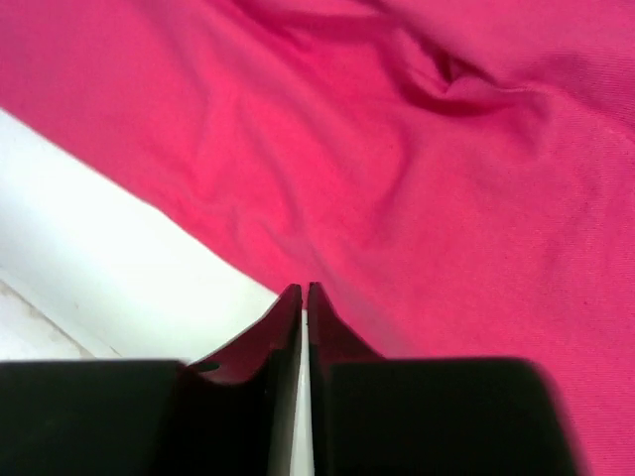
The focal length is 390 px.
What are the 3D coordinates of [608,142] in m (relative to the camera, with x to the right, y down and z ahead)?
(0.175, -0.060, 0.234)

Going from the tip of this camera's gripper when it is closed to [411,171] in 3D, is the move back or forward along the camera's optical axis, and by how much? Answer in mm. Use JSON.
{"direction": "forward", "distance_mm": 110}

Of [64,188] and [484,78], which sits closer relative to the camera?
[484,78]

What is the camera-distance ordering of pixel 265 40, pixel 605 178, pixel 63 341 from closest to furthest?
1. pixel 605 178
2. pixel 265 40
3. pixel 63 341

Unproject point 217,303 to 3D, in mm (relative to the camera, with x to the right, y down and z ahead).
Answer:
(-81, 50, 310)

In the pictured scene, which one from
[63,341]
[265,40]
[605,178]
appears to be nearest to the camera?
[605,178]

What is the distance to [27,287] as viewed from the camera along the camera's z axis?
1.193 feet

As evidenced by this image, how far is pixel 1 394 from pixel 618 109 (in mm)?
303

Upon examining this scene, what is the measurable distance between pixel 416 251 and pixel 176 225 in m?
0.19

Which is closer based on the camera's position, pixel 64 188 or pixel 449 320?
pixel 449 320

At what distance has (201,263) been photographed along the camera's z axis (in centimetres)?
31.4

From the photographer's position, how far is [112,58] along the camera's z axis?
13.11 inches

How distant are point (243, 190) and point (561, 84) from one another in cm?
21.9

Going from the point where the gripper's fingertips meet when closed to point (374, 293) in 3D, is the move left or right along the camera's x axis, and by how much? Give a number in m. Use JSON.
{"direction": "right", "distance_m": 0.043}

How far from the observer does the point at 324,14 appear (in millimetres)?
261

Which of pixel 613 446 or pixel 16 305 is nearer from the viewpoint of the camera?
pixel 613 446

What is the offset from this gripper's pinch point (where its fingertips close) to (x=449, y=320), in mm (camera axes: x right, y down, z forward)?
(91, 33, 108)

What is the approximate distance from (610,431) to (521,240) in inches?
5.02

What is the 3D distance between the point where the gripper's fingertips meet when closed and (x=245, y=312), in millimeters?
167

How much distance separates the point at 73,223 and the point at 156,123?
122 millimetres

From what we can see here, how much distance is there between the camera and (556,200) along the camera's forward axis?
24.3 centimetres

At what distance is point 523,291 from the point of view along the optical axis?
249 millimetres

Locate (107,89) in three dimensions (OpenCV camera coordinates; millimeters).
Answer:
(-182, -130, 334)

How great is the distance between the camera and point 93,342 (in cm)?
34.2

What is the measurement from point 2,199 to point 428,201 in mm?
394

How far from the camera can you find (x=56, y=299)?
35.4cm

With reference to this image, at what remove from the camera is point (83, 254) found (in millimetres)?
346
